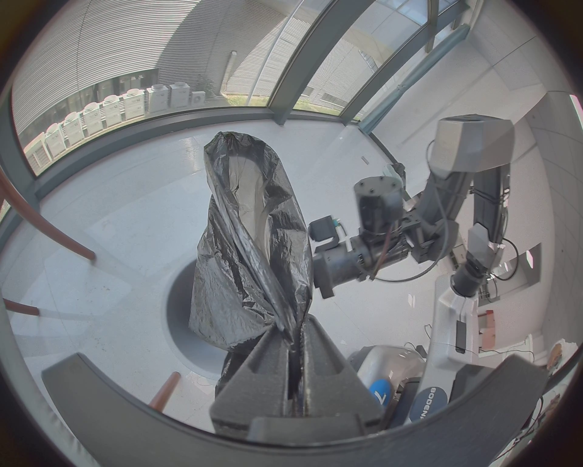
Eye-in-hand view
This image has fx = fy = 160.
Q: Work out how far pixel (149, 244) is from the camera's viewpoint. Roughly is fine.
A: 39 centimeters.
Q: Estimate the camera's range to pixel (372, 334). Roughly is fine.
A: 66 centimeters.
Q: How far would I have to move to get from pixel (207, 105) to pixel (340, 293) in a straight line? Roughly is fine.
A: 114 centimeters.
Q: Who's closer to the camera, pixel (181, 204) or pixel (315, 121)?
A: Pixel (181, 204).
